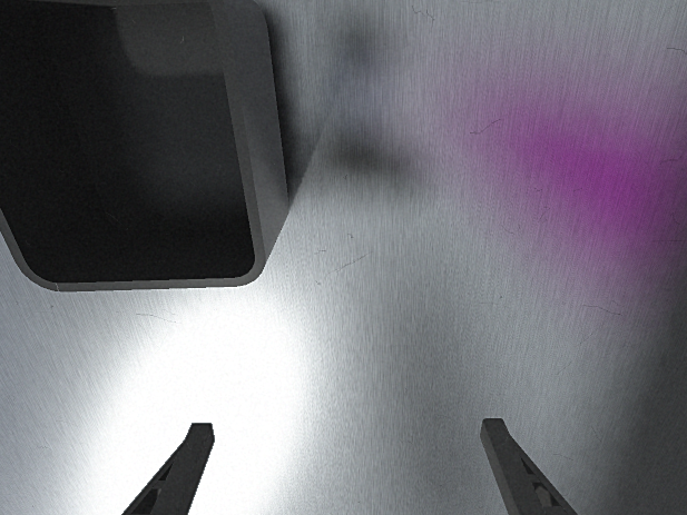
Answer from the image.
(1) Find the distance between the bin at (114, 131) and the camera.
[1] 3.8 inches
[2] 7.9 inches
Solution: 2
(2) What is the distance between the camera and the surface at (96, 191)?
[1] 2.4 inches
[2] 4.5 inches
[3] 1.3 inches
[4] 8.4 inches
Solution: 4
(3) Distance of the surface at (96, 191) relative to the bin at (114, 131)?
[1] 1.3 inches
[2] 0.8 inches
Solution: 1
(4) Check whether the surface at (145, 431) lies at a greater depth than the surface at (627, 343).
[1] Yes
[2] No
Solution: 1
